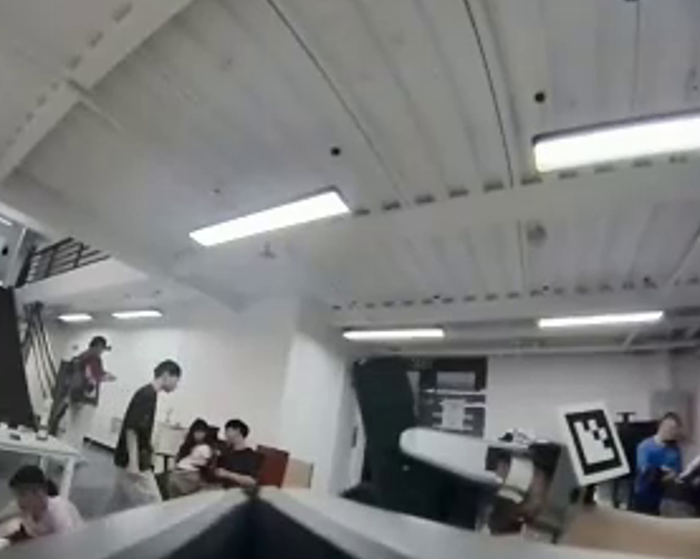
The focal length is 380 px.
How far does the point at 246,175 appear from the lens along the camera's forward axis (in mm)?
2597

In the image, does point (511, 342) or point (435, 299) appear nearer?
point (435, 299)

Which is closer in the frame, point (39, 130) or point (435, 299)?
point (39, 130)

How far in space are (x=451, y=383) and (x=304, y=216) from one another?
4.27 metres

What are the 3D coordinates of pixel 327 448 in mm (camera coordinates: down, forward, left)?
(2208, 4757, 224)

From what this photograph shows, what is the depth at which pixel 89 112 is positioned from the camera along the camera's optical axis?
1924 mm

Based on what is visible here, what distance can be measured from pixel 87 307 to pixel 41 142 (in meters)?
3.19

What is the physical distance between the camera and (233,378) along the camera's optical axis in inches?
166.99

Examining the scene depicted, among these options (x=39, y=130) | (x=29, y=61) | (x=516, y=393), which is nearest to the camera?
(x=29, y=61)

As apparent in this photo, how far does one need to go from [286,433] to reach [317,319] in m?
1.43

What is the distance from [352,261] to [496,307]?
1768 millimetres

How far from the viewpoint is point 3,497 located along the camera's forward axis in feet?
6.60

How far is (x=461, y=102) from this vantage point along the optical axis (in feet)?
6.48

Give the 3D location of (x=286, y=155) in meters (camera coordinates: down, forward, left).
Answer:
(-0.802, 2.394, 0.380)

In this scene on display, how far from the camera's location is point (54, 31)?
137.6 centimetres

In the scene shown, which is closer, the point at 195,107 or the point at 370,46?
the point at 370,46

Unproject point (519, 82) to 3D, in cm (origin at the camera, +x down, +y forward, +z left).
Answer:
(-96.3, 182.9, -87.2)

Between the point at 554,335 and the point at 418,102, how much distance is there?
3.93 metres

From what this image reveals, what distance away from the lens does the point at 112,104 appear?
1900mm

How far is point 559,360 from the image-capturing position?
526.7 cm

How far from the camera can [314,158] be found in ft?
7.96

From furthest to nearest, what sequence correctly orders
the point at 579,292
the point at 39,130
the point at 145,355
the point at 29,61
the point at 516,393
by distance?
the point at 516,393
the point at 145,355
the point at 579,292
the point at 39,130
the point at 29,61

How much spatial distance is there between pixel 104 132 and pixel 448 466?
2.72 metres
